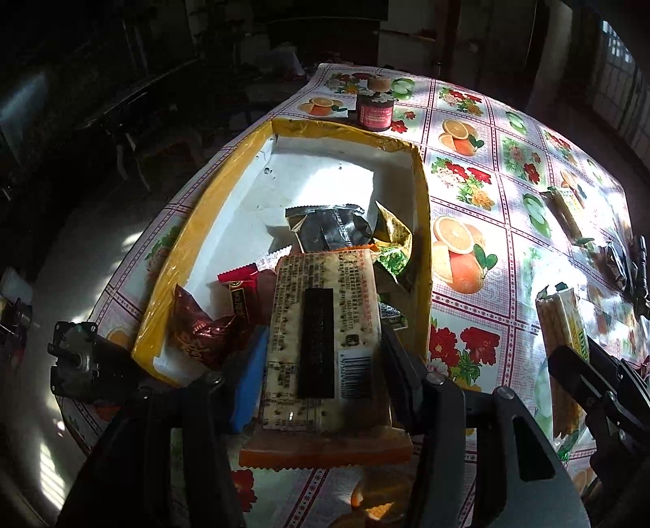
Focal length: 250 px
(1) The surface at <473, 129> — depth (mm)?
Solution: About 324mm.
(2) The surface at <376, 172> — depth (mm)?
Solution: About 276mm.
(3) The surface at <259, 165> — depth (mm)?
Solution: About 268mm.
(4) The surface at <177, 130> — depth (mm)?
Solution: About 1113mm.
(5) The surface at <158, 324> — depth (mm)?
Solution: About 150mm.
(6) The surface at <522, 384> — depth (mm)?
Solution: About 145mm.
